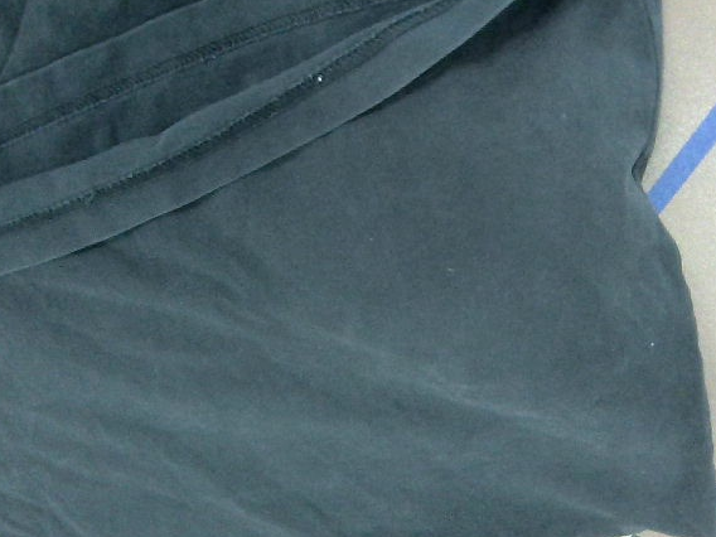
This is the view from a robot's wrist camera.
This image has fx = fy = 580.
distance camera the spot at pixel (x=414, y=187)
A) 118 mm
B) 248 mm
B) 248 mm

In terms of distance from the camera, by what margin does the spot at pixel (x=380, y=424) exceed the spot at pixel (x=668, y=75)?
A) 33 mm
B) 18 mm
C) 62 mm
C) 62 mm

what depth is the spot at pixel (x=163, y=121) at
A) 1144 mm
B) 533 mm
C) 116 mm
D) 248 mm
D) 248 mm

Estimate the camera's range to the spot at pixel (x=335, y=502).
A) 177 mm
B) 310 mm
C) 101 mm
D) 544 mm
B) 310 mm

